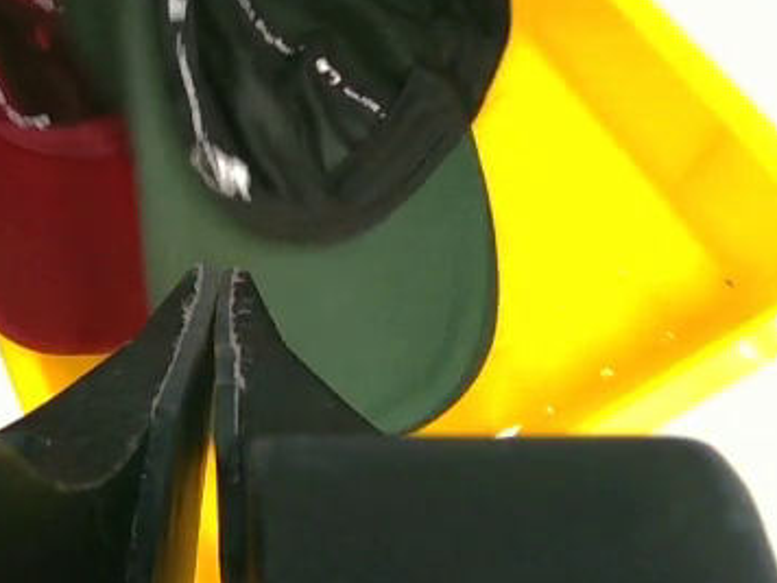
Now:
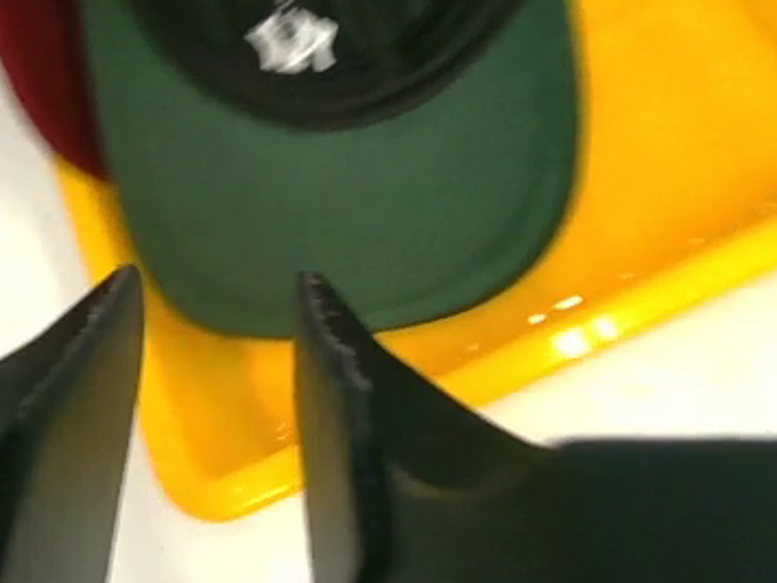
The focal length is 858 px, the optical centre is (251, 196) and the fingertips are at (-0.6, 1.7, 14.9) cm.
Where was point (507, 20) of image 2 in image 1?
[426, 173]
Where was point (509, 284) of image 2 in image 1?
[442, 417]
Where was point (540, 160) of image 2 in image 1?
[461, 299]
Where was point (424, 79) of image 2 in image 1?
[354, 214]
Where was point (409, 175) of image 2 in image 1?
[341, 311]
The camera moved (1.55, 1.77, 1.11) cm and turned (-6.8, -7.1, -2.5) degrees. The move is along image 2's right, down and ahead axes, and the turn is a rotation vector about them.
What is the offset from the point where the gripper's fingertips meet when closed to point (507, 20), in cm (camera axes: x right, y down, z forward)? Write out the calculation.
Same point in image 1: (426, 173)
Lens distortion: small
Without the rotation = (426, 173) rotated by (6.8, 7.1, 2.5) degrees = (546, 78)
Parallax in y = 78 - 20 = 58 px
Pixels from centre = 78 - 196 = -118 px
Depth = (focal length × move down - pixels from centre × move ahead) / parallax = (858 × 1.77 - (-118) × 1.11) / 58 = (1518.66 - (-130.98)) / 58 = 1649.64 / 58 = 28.4 cm
Right of the camera = (x - centre x) × depth / focal length = (507 - 251) × 28.4 / 858 = 8.5 cm
Down from the camera = (y - centre y) × depth / focal length = (20 - 196) × 28.4 / 858 = -5.8 cm
Offset = (right, down, depth) - fingertips = (8.5, -5.8, 28.4) - (-0.6, 1.7, 14.9) = (9.1, -7.5, 13.5) cm
Between the fingers? no
